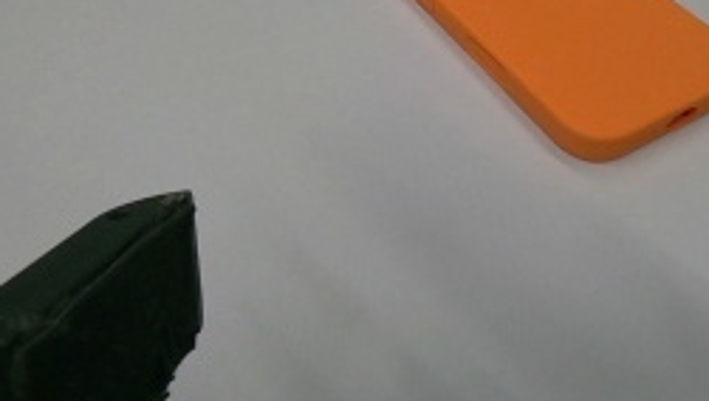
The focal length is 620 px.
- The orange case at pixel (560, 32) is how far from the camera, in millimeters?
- That's 198 millimeters.
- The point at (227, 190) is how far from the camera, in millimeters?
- That's 185 millimeters.
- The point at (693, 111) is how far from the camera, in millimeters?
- That's 179 millimeters.
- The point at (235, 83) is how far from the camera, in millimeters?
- That's 213 millimeters.
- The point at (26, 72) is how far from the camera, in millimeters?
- That's 227 millimeters.
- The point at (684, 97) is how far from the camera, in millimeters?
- That's 176 millimeters.
